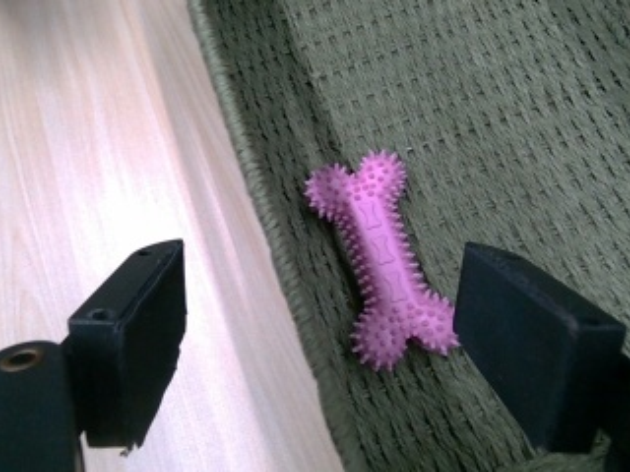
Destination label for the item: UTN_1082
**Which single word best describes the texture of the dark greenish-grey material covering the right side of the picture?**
Woven

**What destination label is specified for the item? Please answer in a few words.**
UTN_1082

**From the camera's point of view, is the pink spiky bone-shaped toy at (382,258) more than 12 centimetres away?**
yes

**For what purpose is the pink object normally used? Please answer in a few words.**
Chewing by a dog

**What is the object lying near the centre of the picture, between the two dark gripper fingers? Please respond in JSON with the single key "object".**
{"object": "bone-shaped toy"}

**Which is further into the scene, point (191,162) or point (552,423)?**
point (191,162)

